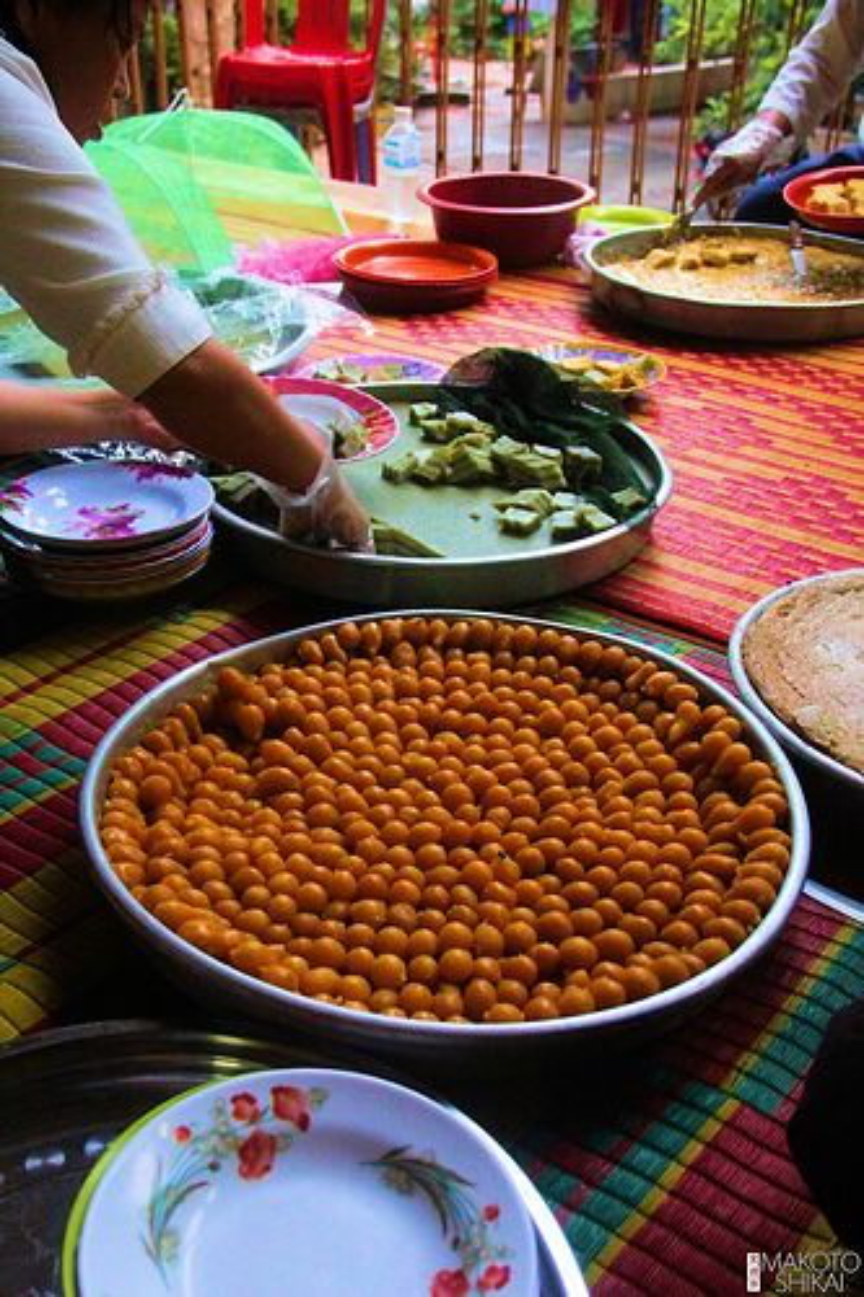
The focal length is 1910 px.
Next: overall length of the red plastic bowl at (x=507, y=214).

0.23 m.

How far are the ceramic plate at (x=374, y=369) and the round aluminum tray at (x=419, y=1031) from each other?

1.11 m.

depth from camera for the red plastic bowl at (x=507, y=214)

2.77 m.

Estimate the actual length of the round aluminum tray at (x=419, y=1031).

0.50 m.

